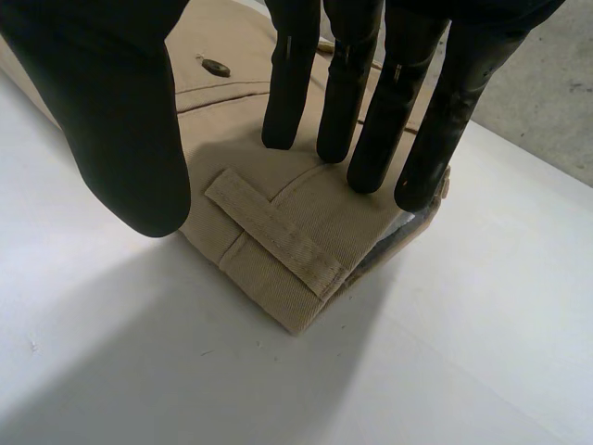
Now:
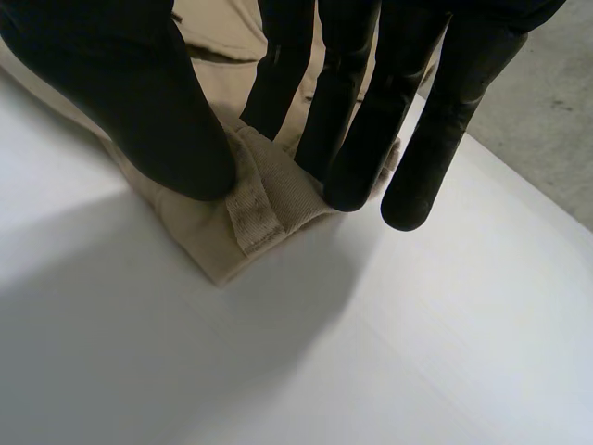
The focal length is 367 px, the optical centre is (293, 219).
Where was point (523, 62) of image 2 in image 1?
[534, 51]
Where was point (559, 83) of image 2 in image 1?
[574, 67]
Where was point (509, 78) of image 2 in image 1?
[521, 69]
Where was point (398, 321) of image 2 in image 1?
[454, 335]
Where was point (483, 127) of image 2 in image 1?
[501, 120]
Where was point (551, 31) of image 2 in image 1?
[558, 16]
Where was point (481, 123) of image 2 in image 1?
[498, 116]
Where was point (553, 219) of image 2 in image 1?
[590, 203]
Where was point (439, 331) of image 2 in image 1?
[495, 340]
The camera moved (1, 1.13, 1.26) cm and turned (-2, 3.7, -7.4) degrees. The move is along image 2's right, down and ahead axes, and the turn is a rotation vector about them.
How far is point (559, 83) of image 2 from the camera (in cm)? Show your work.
In image 1: (574, 67)
Lens distortion: small
Without the rotation = (574, 67) rotated by (2, -3.7, 7.4) degrees = (559, 94)
Disparity in y = 94 - 83 = 11 px
Pixels from centre = 94 - 219 = -125 px
Depth = (focal length * move down - pixels from centre * move ahead) / disparity = (367 * 1.13 - (-125) * 1.26) / 11 = (414.71 - (-157.5)) / 11 = 572.21 / 11 = 52.0 cm
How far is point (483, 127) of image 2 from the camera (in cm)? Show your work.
In image 1: (501, 120)
Lens distortion: small
Without the rotation = (501, 120) rotated by (2, -3.7, 7.4) degrees = (484, 135)
Disparity in y = 135 - 127 = 8 px, too small to triangulate
Depth by eye ≈ 58.4 cm
